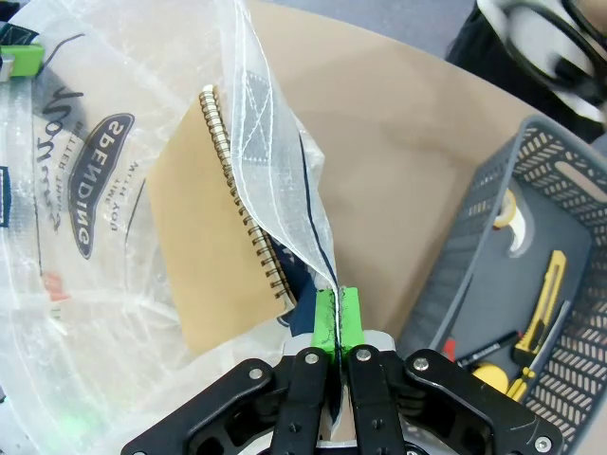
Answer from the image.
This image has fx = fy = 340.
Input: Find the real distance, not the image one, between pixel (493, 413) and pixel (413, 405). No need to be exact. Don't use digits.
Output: three centimetres
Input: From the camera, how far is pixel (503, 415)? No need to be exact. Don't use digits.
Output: seven centimetres
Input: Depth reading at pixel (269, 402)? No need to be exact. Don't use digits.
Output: nine centimetres
